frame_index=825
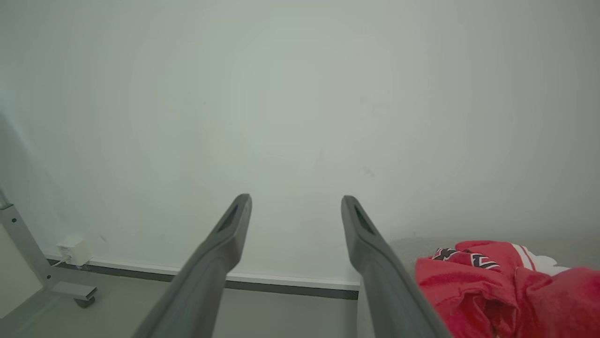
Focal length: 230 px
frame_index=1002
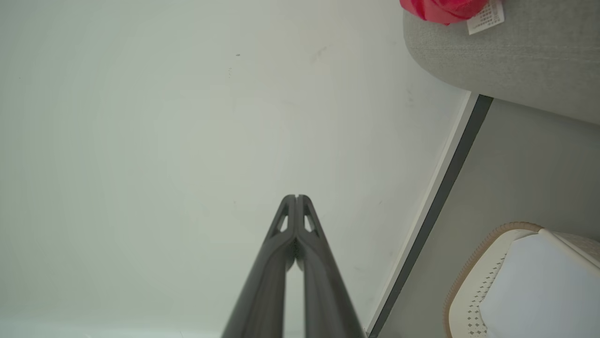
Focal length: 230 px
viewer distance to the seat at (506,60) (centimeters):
18.9
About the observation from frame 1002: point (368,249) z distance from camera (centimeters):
72.9
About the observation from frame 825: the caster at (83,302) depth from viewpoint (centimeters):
73.2
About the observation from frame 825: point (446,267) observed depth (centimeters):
29.0
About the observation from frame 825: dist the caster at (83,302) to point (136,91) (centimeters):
72.5
